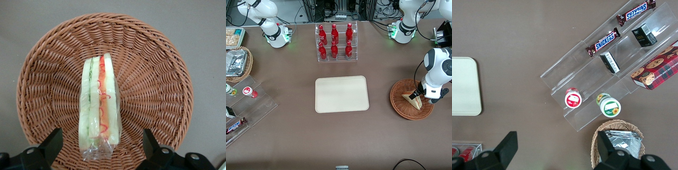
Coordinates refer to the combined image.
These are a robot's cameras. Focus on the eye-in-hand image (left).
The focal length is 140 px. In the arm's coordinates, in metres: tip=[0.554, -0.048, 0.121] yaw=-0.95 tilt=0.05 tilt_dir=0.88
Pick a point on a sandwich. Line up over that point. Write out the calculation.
Sandwich: at (99, 106)
Where the gripper would land: (103, 130)
Error right in the image ≈ -0.006 m
Error up in the image ≈ 0.028 m
Image right, in the arm's axes = (cos(yaw), sin(yaw)) = (cos(-0.95), sin(-0.95)) = (0.582, -0.813)
Image up, in the arm's axes = (-sin(yaw), cos(yaw)) = (0.813, 0.582)
Move = error right × image right + error up × image up = -0.006 × (0.582, -0.813) + 0.028 × (0.813, 0.582) = (0.019, 0.021) m
Target = tip + move = (0.554, -0.048) + (0.019, 0.021) = (0.573, -0.027) m
Length of the move = √(0.019² + 0.021²) = 0.028 m
Already lined up (within 0.02 m)? 0.028 ≥ 0.02, so no
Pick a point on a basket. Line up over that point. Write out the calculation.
Basket: at (158, 88)
Where the gripper would land: (103, 130)
Error right in the image ≈ 0.099 m
Error up in the image ≈ 0.035 m
Image right, in the arm's axes = (cos(yaw), sin(yaw)) = (cos(-0.95), sin(-0.95)) = (0.582, -0.813)
Image up, in the arm's axes = (-sin(yaw), cos(yaw)) = (0.813, 0.582)
Move = error right × image right + error up × image up = 0.099 × (0.582, -0.813) + 0.035 × (0.813, 0.582) = (0.086, -0.060) m
Target = tip + move = (0.554, -0.048) + (0.086, -0.060) = (0.640, -0.108) m
Length of the move = √(0.086² + (-0.060)²) = 0.105 m
Already lined up (within 0.02 m)? 0.105 ≥ 0.02, so no
